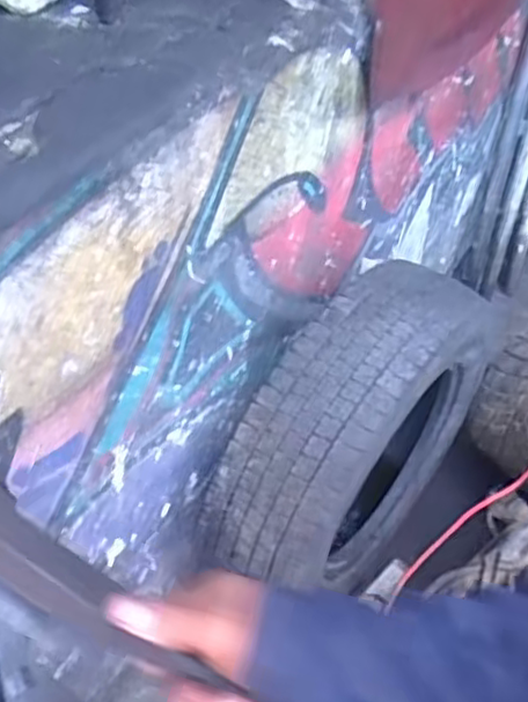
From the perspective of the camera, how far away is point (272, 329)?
4.295ft

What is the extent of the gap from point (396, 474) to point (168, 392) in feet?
2.175

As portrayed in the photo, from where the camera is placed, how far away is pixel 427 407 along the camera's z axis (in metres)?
1.491

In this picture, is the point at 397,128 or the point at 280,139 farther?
the point at 397,128

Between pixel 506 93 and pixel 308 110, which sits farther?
pixel 506 93

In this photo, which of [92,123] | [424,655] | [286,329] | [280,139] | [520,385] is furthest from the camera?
[520,385]

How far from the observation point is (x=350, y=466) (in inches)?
41.42

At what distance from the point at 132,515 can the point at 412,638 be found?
79.3 centimetres

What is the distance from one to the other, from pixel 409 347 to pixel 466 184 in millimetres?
1119

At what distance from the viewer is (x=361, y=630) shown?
1.341 ft

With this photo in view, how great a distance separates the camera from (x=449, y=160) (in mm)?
1894

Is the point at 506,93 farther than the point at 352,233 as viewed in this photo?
Yes

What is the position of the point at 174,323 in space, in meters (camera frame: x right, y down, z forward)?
(-0.117, -0.037, 1.002)

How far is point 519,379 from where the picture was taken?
5.090 feet

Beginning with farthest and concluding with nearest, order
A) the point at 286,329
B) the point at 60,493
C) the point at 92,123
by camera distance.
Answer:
the point at 286,329 → the point at 60,493 → the point at 92,123

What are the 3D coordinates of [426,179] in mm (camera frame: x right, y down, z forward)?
(381, -402, 1756)

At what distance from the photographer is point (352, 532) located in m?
1.569

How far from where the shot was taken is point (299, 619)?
409 millimetres

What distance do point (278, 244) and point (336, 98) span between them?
0.243 metres

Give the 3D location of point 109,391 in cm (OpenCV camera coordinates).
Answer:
(-18.7, 4.9, 93.6)

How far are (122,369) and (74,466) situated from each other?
0.434 ft

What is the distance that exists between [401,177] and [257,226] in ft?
1.926

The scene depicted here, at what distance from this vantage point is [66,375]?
837 millimetres
